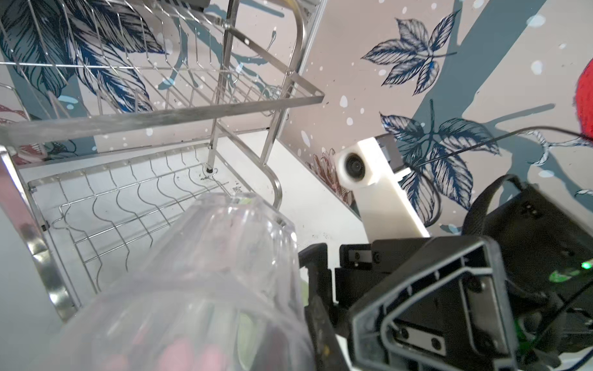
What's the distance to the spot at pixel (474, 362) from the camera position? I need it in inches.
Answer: About 4 inches
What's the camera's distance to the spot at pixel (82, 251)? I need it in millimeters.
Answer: About 359 millimeters
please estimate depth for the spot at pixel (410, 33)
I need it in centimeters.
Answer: About 52 centimeters
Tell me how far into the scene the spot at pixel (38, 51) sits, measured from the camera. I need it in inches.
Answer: About 15 inches
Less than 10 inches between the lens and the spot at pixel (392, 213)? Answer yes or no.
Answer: Yes
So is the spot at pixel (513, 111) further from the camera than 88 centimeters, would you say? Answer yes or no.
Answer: No
